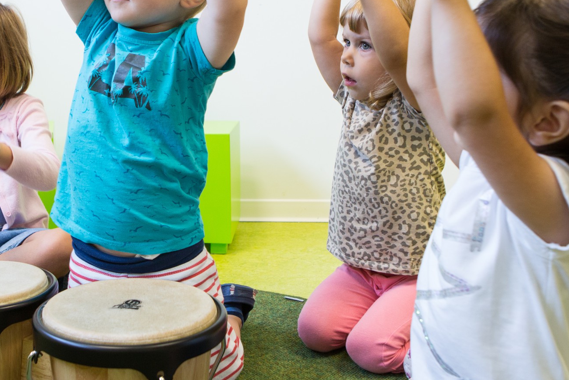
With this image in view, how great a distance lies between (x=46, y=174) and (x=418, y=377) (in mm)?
880

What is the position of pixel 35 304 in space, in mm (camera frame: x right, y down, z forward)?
(-379, 174, 1060)

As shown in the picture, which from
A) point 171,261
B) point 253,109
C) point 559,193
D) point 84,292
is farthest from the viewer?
point 253,109

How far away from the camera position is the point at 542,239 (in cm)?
76

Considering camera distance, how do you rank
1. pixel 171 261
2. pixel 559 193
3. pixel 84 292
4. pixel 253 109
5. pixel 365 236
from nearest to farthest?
pixel 559 193, pixel 84 292, pixel 171 261, pixel 365 236, pixel 253 109

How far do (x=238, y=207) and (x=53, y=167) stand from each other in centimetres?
98

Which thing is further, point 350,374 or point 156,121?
point 350,374

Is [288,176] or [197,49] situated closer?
[197,49]

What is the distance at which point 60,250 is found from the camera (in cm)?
146

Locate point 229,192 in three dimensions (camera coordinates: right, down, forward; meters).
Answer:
(-0.16, 0.01, 2.07)

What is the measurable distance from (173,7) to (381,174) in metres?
0.55

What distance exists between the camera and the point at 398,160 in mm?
1458

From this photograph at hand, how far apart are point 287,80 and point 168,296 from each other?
4.98ft

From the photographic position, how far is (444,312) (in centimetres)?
85

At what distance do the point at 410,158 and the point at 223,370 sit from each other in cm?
56

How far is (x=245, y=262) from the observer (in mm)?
2052

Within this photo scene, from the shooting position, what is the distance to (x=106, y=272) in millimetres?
1212

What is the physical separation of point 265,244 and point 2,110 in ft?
3.15

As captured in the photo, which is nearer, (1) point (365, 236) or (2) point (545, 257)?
(2) point (545, 257)

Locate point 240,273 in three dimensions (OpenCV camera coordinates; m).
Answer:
(-0.12, 0.22, 1.96)

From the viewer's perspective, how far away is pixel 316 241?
2292mm

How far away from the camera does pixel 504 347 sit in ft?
2.65

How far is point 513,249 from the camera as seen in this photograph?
793 mm
